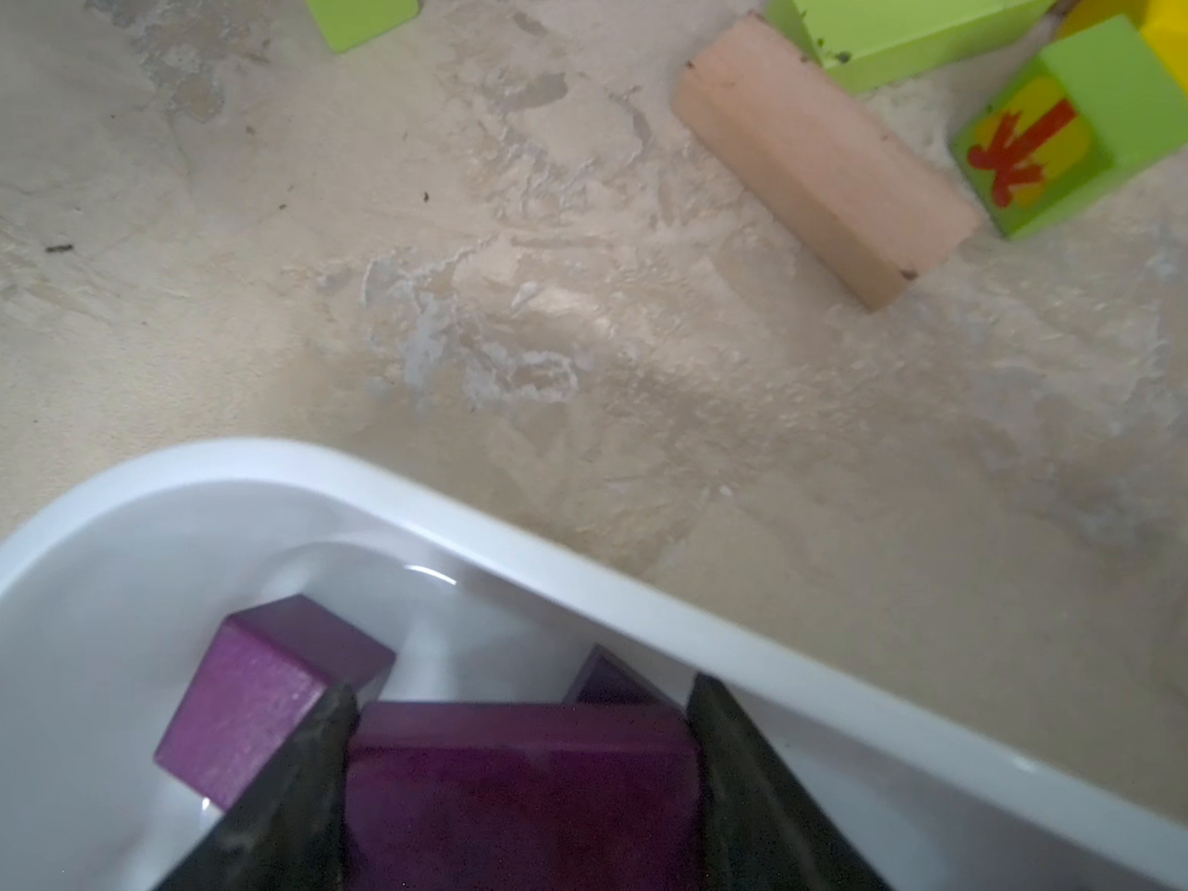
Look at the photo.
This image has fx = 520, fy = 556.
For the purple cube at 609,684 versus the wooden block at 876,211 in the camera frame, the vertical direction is down.
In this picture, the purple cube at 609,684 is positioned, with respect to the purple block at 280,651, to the right.
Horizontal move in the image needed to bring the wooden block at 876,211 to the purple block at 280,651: left.
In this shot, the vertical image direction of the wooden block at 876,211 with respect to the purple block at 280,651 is up.
